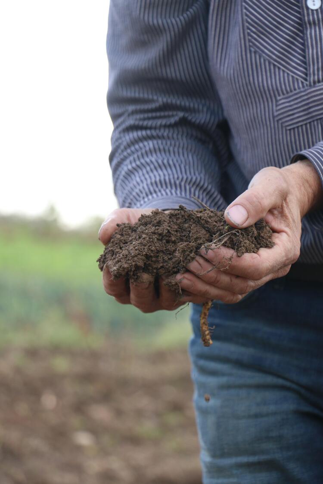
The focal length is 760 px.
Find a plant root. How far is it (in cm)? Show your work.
Pixel: (205, 324)
Edge pixels: (206, 301), (206, 345)
Apparent span = 345 - 301 = 44 px
Physical span ~ 4.5 cm
Distance from the camera = focal length * physical span / apparent span = 760 * 4.5 / 44 = 77.7 cm
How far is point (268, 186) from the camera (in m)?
0.69
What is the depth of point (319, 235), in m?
0.76
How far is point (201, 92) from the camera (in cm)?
87.4
